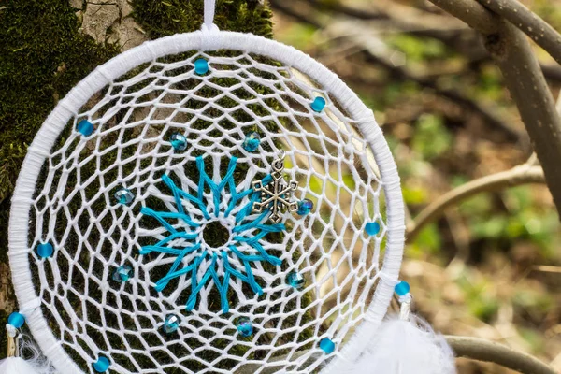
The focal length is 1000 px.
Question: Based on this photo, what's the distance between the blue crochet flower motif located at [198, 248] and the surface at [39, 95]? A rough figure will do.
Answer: 84 mm

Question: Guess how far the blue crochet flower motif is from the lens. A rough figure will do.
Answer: 379 mm

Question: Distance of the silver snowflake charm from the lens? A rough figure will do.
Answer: 378 mm

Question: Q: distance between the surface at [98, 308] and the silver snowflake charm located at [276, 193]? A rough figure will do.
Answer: 80 mm

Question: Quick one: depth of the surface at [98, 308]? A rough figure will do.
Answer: 375 mm

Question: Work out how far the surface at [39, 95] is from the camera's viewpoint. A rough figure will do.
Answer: 380 mm

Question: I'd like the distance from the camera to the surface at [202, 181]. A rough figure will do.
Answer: 377 mm

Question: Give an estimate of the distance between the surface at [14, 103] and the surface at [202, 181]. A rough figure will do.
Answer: 78 mm

